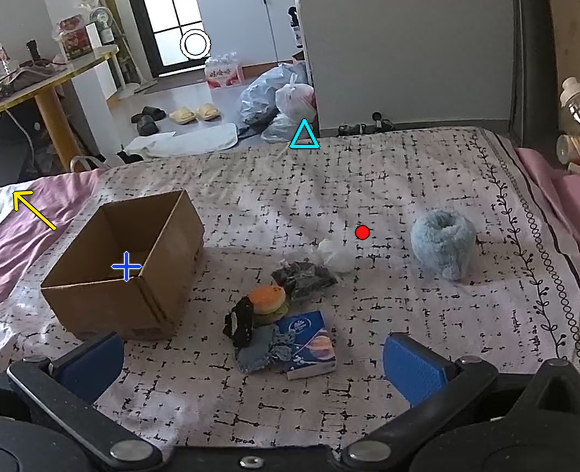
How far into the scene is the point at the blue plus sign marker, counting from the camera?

0.62 metres, roughly.

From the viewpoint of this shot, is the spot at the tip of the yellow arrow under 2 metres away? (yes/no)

yes

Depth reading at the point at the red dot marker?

0.61 metres from the camera.

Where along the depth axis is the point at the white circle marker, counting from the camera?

That's 3.20 metres.

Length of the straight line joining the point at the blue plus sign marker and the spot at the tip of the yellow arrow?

Around 0.63 metres.

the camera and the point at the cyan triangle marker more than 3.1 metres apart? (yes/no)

no

